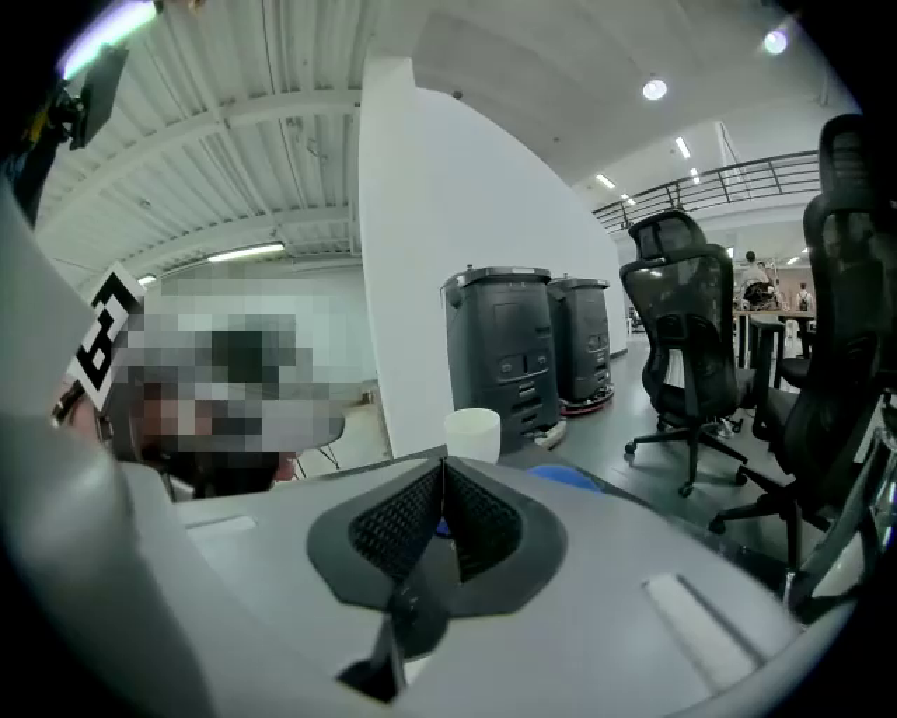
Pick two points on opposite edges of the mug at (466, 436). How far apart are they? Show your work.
Real size ≈ 7.3 cm
Edges: (446, 436), (501, 436)
Apparent size = 501 − 446 = 55 px
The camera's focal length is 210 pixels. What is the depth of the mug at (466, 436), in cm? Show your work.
Distance from the camera = focal length × real size ÷ apparent size = 210 × 7.3 ÷ 55 = 27.9 cm
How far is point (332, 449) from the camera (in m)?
1.917
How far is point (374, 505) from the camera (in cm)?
6.3
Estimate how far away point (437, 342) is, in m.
0.727
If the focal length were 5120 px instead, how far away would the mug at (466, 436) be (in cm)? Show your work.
Distance from the camera = focal length × real size ÷ apparent size = 5120 × 7.3 ÷ 55 = 679.6 cm
